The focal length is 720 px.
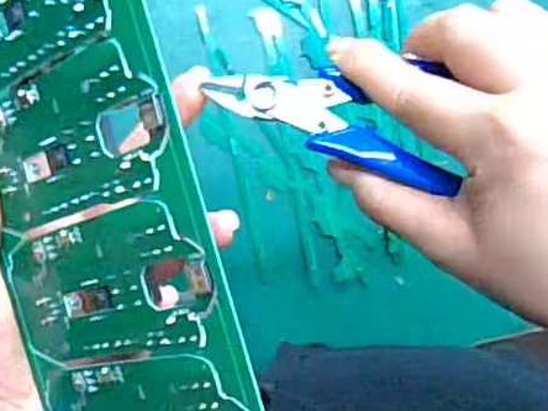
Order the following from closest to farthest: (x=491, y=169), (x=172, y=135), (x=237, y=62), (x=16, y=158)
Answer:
(x=172, y=135)
(x=491, y=169)
(x=16, y=158)
(x=237, y=62)

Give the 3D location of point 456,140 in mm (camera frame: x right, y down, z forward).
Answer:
(57, -20, 229)

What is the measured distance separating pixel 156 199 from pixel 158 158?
0.012 metres

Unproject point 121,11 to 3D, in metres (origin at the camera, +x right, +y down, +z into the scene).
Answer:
(-0.043, -0.055, 0.205)

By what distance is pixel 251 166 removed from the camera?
497mm

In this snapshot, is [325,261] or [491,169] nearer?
[491,169]

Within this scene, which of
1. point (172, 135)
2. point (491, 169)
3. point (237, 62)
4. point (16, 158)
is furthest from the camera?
point (237, 62)

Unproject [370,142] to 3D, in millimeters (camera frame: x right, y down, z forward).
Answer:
(35, -23, 265)

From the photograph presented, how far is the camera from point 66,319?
0.814ft

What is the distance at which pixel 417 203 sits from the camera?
255 mm

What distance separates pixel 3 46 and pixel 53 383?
4.75 inches

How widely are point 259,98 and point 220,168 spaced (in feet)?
0.763

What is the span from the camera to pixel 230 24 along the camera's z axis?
49.0cm

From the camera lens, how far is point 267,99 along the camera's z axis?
10.47 inches

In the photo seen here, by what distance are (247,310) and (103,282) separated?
0.288m

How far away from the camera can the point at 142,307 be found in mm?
221

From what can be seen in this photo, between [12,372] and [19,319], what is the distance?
0.064ft

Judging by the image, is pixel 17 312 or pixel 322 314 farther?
pixel 322 314

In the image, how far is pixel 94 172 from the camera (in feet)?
0.734

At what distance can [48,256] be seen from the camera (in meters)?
0.246

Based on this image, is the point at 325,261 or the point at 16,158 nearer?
the point at 16,158

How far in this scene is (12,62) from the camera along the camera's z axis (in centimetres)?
24.0

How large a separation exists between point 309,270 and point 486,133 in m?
0.295
